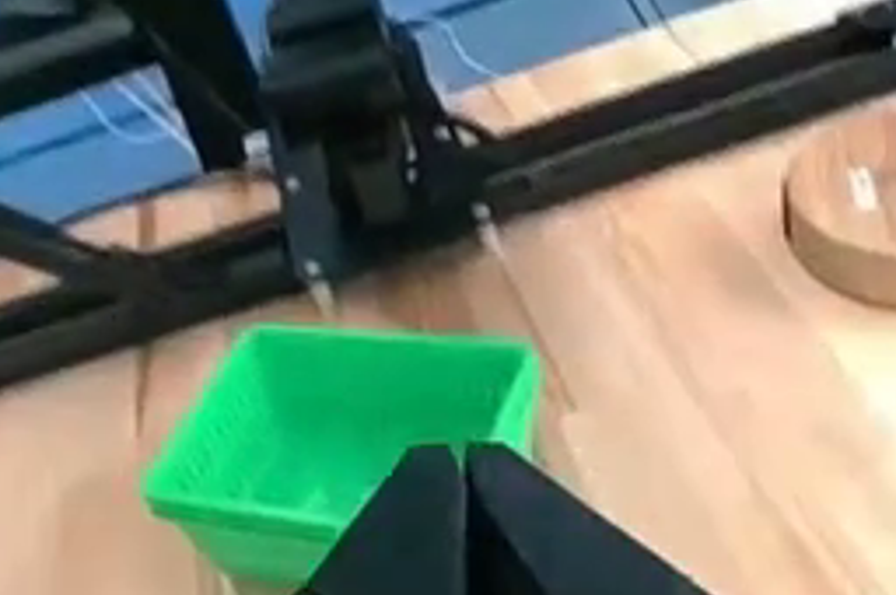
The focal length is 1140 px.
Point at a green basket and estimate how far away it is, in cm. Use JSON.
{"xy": [344, 442], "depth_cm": 57.1}
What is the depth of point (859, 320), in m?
0.565
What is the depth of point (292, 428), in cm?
57.9
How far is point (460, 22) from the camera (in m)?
3.043
